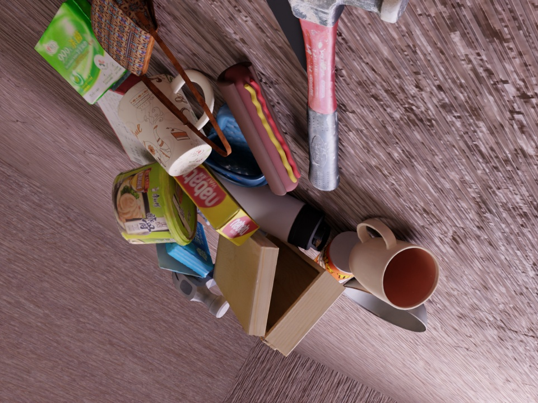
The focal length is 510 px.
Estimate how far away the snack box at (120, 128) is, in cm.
77.9
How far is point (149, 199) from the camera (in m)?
0.765
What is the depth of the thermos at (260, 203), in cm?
78.3
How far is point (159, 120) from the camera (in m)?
0.553
